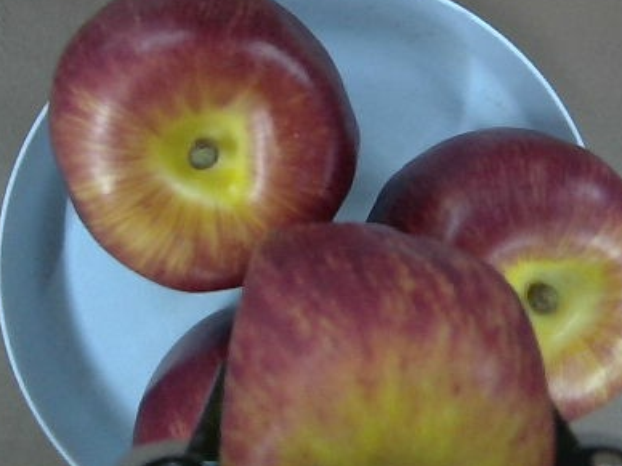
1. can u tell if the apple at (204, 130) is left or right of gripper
left
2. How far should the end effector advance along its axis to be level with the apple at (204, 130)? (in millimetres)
12
